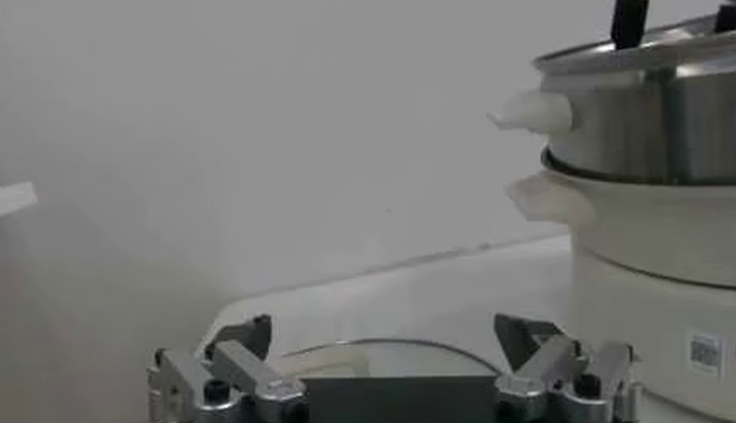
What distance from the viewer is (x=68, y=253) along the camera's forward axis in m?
0.699

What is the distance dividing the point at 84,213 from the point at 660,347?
638mm

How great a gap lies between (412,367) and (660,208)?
238mm

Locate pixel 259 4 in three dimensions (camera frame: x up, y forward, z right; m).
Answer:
(0.236, 0.624, -0.124)

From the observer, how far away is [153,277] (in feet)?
2.319

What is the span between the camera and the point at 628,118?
1.013 ft

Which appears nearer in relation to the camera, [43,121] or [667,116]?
[667,116]

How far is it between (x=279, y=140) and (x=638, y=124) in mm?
440

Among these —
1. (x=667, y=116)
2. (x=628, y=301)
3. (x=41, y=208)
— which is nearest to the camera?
(x=667, y=116)

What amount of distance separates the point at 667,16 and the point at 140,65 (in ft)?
1.985

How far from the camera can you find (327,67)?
2.104ft

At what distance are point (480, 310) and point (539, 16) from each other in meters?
0.336

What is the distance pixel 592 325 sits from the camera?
1.298ft

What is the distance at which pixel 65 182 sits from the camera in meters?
0.677

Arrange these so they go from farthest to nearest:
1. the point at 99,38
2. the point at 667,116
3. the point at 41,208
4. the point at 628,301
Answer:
the point at 41,208 > the point at 99,38 > the point at 628,301 > the point at 667,116

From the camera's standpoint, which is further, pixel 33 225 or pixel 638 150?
pixel 33 225

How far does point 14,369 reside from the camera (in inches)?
29.13

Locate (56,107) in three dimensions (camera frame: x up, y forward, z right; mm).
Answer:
(124, 654, -373)

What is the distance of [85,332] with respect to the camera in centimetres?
72.6

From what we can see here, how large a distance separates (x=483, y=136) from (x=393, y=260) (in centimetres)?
18.7

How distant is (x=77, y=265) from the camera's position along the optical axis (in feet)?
2.306

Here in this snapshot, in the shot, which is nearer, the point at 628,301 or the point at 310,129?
the point at 628,301

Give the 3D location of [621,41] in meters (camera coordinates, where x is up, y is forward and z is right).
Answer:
(0.118, 0.386, 0.176)
